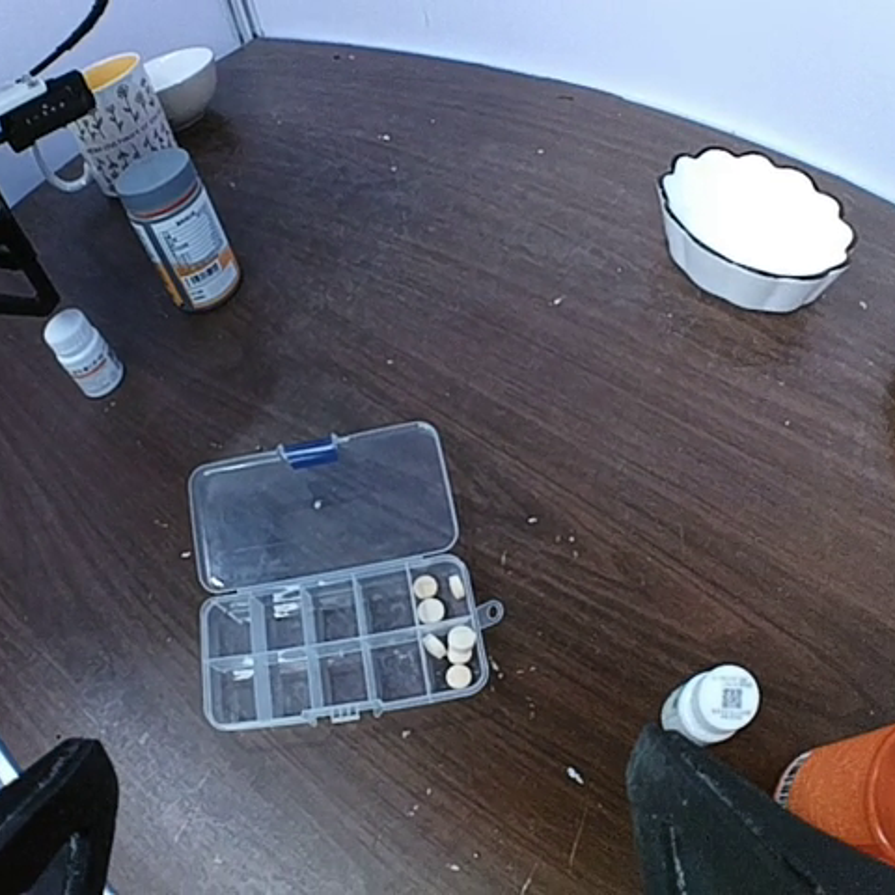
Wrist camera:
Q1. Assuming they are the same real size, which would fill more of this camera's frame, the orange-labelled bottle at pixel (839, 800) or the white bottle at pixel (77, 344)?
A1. the orange-labelled bottle

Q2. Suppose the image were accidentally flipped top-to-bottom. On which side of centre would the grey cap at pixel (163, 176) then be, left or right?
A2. left

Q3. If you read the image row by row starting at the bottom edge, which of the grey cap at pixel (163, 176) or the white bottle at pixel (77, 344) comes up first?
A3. the white bottle

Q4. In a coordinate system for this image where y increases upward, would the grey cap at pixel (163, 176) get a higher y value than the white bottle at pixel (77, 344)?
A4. yes

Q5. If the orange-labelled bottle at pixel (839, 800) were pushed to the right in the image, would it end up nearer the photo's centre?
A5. no

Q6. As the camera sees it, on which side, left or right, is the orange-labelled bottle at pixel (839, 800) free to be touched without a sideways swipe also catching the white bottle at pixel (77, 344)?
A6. right

